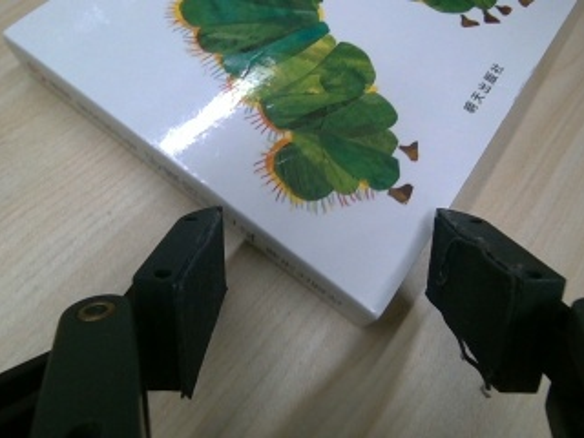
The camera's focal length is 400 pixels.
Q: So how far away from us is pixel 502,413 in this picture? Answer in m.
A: 0.104 m
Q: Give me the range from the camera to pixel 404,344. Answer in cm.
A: 10.8 cm
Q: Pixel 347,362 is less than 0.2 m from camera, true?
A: Yes
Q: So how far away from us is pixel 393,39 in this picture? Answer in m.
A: 0.119 m
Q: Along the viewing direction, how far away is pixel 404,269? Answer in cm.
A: 9.1 cm
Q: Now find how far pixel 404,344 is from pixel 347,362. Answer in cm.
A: 1.7 cm
